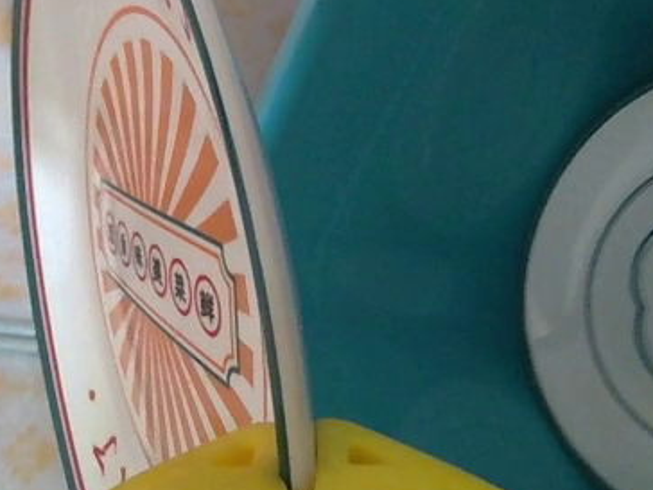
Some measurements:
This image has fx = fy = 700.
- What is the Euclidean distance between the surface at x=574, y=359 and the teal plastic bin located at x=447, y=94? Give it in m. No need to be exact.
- 0.13 m
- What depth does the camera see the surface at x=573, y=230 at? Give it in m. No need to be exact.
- 0.32 m
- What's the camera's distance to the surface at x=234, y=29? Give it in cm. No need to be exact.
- 44 cm
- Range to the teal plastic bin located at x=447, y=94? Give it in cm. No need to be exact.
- 29 cm
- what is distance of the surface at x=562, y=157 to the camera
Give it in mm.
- 331 mm
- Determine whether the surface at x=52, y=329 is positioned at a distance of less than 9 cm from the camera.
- no
